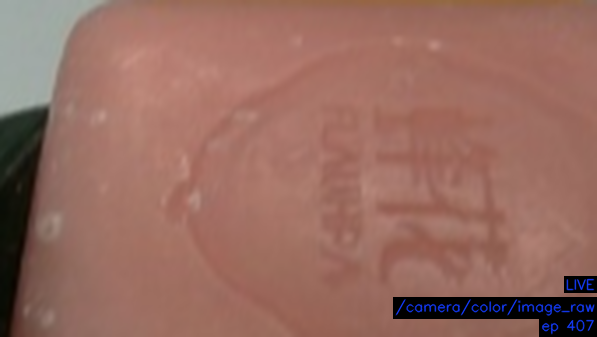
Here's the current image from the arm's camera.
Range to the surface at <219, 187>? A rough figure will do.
8 cm, roughly.
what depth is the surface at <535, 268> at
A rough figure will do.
Roughly 7 cm.
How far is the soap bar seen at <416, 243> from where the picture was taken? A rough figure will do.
7 cm.
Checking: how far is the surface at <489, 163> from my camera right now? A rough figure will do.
About 8 cm from the camera.
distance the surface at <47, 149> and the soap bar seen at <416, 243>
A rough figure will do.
I get 4 cm.
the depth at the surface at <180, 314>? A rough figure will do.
The depth is 7 cm.
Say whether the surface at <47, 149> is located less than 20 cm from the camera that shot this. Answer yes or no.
yes
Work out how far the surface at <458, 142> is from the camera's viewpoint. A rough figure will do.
The surface at <458, 142> sits about 8 cm away.
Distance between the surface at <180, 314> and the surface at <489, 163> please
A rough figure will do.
My estimate is 3 cm.
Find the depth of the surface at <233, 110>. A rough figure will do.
The camera is 8 cm from the surface at <233, 110>.
